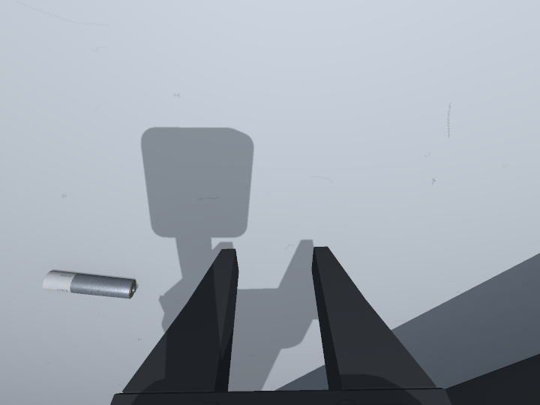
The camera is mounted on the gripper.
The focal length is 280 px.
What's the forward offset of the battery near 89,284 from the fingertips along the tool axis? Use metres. 0.006 metres
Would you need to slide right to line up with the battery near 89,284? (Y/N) N
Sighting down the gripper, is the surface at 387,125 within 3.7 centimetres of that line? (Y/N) N
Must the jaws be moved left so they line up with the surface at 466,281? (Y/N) N
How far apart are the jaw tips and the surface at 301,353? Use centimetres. 12.5 centimetres
